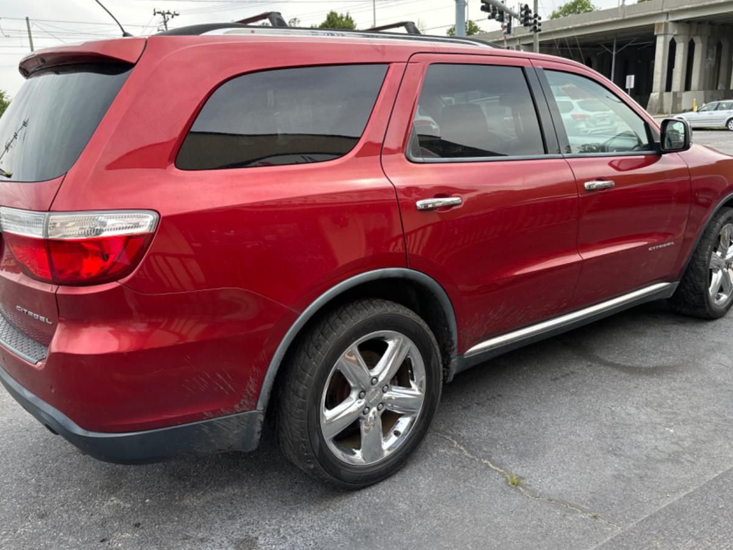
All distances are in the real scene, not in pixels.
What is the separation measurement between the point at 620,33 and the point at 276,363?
5857cm

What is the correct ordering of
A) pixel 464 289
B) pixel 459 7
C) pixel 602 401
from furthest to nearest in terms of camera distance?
pixel 459 7 → pixel 602 401 → pixel 464 289

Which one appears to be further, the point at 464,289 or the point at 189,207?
the point at 464,289

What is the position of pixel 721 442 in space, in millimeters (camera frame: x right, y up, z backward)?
(1625, -769, -3092)

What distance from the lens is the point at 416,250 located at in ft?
8.92

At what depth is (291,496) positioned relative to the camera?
2.73 metres

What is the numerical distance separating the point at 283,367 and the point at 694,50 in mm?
54335

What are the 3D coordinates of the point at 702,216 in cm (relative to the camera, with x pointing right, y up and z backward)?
(215, 37, -435)

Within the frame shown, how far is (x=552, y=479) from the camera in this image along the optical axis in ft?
9.23

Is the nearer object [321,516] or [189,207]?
[189,207]

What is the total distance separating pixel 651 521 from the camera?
2517 millimetres

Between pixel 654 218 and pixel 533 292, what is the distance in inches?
45.0

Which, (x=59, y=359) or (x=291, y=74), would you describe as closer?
(x=59, y=359)

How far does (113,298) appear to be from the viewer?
2048mm

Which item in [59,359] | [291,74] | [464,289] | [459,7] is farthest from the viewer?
[459,7]

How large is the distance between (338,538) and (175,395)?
83 cm

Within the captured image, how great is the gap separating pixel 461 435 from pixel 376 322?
3.08 ft

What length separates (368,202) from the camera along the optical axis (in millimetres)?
2542

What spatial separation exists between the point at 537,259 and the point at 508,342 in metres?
0.43

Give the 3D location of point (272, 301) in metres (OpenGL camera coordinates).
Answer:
(-0.33, -0.09, -2.31)

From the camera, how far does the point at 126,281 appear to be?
2.05 metres

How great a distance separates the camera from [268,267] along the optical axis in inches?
89.8

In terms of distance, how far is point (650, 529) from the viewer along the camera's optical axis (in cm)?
247
